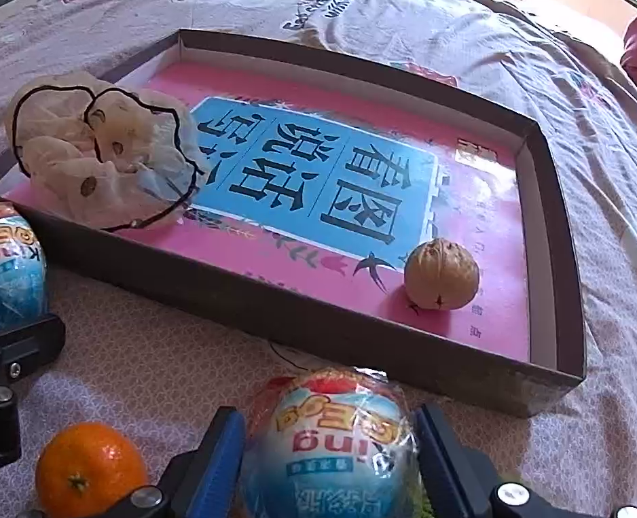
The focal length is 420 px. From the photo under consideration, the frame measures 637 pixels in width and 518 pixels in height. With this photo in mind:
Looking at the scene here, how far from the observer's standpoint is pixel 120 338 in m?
0.154

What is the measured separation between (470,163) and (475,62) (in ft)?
0.725

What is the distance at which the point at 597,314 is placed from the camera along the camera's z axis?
0.654 feet

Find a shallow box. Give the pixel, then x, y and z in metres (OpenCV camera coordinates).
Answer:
(552,269), at (0.121, 0.003, 0.193)

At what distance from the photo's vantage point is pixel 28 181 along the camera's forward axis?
199 millimetres

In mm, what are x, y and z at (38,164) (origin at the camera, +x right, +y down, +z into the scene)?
(-128, -47, 157)

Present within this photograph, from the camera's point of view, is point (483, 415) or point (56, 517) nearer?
point (56, 517)

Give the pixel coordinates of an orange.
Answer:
(90,470)

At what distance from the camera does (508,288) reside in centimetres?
19.5

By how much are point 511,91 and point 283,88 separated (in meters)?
0.242

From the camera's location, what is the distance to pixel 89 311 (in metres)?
0.160

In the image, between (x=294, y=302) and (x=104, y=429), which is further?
(x=294, y=302)

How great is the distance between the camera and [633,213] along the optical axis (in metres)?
0.277

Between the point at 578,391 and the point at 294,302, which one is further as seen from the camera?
the point at 578,391

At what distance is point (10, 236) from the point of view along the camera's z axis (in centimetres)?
13.0

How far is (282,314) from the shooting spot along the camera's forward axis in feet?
0.486

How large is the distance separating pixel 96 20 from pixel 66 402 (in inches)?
17.66

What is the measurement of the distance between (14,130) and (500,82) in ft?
1.395

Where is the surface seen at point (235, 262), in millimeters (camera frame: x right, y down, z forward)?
(-37, 1, 184)
